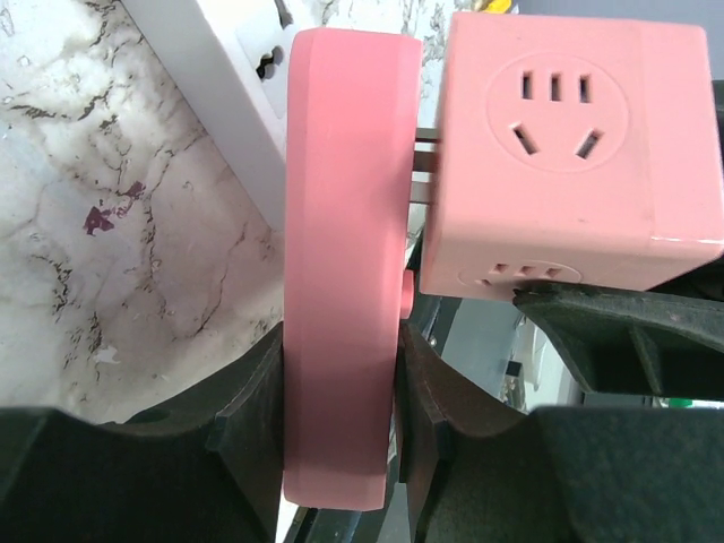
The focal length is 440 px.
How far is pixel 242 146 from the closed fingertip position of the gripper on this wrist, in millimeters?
85

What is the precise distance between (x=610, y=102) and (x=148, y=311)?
15.9 cm

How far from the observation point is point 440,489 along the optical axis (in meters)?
0.063

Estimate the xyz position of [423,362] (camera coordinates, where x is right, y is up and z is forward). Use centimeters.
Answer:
(1.4, -2.0, 10.5)

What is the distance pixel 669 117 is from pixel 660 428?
8.8 centimetres

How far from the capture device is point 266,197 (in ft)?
0.641

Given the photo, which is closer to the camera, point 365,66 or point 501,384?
point 365,66

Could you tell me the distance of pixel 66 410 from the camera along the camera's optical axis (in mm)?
142

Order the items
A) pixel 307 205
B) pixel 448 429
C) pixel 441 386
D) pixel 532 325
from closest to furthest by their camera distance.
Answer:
pixel 448 429 → pixel 441 386 → pixel 307 205 → pixel 532 325

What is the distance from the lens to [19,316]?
5.00 inches

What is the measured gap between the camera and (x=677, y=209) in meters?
0.091

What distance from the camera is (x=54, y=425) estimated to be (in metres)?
0.035

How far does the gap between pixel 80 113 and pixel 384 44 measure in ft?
0.314

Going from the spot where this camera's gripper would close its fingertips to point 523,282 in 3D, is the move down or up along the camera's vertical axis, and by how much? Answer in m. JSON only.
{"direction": "up", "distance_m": 0.017}

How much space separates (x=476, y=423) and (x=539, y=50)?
8.5 centimetres

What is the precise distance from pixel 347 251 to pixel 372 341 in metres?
0.025

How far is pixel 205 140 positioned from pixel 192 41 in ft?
0.135

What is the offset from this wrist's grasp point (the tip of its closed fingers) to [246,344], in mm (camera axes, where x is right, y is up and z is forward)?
(-51, -14, 64)

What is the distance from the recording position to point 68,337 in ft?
0.459

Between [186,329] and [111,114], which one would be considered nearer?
[111,114]

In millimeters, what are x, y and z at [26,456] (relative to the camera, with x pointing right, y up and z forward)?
(-25, -13, 33)

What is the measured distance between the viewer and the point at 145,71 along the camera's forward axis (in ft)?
0.493

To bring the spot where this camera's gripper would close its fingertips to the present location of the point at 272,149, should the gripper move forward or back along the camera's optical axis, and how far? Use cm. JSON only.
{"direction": "forward", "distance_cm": 2.0}

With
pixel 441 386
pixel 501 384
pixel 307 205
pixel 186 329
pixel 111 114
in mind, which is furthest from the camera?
pixel 501 384

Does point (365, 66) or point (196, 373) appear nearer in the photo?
point (365, 66)

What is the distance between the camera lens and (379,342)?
0.117 meters

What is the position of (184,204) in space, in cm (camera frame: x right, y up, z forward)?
(-7.0, 2.8, 17.2)
